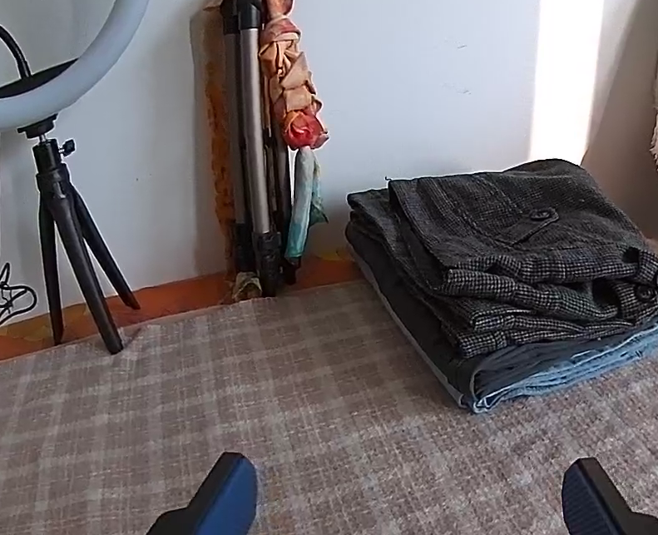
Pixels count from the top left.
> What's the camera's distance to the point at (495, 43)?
52.8 cm
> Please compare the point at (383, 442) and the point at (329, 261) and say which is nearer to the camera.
The point at (383, 442)
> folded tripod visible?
Yes
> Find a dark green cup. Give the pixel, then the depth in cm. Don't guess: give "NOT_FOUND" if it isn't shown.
NOT_FOUND
